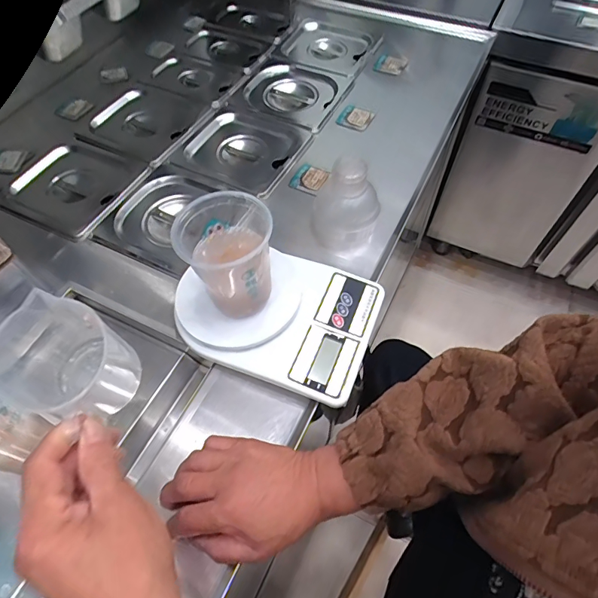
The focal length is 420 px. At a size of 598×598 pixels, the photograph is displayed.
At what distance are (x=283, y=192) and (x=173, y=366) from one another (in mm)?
294

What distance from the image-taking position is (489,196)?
116.7 cm

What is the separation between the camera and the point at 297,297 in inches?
18.49

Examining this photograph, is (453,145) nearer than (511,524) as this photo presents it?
No

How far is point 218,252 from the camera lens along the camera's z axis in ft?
1.344

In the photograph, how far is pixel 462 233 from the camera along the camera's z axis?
52.09 inches

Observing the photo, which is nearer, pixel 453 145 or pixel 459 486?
pixel 459 486

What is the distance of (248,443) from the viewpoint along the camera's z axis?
0.378m

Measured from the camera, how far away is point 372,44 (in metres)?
0.840

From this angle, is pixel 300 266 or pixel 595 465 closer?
pixel 595 465

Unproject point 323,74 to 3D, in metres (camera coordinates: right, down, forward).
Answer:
(0.045, -0.415, 0.786)

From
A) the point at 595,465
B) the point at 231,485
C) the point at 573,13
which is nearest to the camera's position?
the point at 595,465

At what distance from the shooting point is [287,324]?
0.457 m

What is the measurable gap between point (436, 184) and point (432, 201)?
3.02 inches

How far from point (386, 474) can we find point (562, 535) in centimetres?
12.8

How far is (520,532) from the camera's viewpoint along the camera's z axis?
9.03 inches

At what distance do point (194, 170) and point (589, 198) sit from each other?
95.6 cm

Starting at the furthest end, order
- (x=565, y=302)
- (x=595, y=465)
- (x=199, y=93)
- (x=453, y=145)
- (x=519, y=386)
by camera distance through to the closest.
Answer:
(x=565, y=302)
(x=453, y=145)
(x=199, y=93)
(x=519, y=386)
(x=595, y=465)

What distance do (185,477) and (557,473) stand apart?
0.896 feet

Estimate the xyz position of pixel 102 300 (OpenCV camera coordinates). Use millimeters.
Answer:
(-241, 1, 519)

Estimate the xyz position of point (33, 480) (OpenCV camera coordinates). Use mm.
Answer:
(-148, 101, 236)

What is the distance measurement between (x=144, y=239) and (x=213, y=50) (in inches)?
19.83

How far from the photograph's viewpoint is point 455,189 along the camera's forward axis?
3.915 feet
